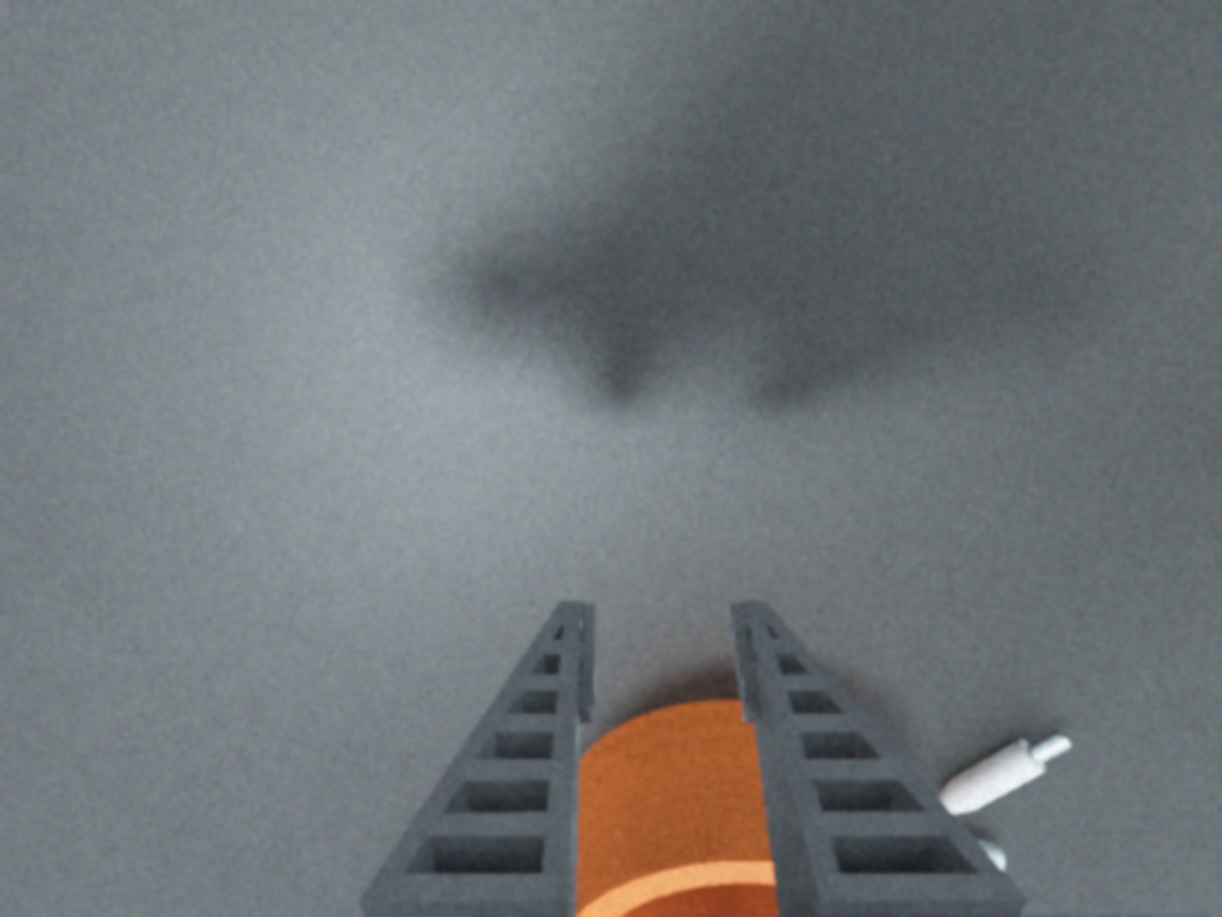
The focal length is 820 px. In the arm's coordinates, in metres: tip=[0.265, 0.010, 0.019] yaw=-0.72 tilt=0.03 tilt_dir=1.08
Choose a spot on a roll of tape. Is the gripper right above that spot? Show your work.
Roll of tape: pixel (674, 817)
Going straight down, the gripper lands at: (653, 476)
Error right in the image ≈ 0.007 m
Error up in the image ≈ -0.082 m
Image right, in the arm's axes = (cos(yaw), sin(yaw)) = (cos(-0.72), sin(-0.72)) = (0.752, -0.659)
Image up, in the arm's axes = (-sin(yaw), cos(yaw)) = (0.659, 0.752)
Move = error right × image right + error up × image up = 0.007 × (0.752, -0.659) + (-0.082) × (0.659, 0.752) = (-0.049, -0.066) m
New position = tip + move = (0.265, 0.010) + (-0.049, -0.066) = (0.216, -0.056) m
Length of the move = √((-0.049)² + (-0.066)²) = 0.082 m
Lined up (within 0.02 m)? 0.082 ≥ 0.02, so no
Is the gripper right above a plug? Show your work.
Plug: pixel (1001, 772)
Going straight down, the gripper lands at: (653, 476)
Error right in the image ≈ 0.105 m
Error up in the image ≈ -0.100 m
Image right, in the arm's axes = (cos(yaw), sin(yaw)) = (cos(-0.72), sin(-0.72)) = (0.752, -0.659)
Image up, in the arm's axes = (-sin(yaw), cos(yaw)) = (0.659, 0.752)
Move = error right × image right + error up × image up = 0.105 × (0.752, -0.659) + (-0.100) × (0.659, 0.752) = (0.013, -0.144) m
New position = tip + move = (0.265, 0.010) + (0.013, -0.144) = (0.278, -0.134) m
Length of the move = √(0.013² + (-0.144)²) = 0.145 m
Lined up (within 0.02 m)? 0.145 ≥ 0.02, so no
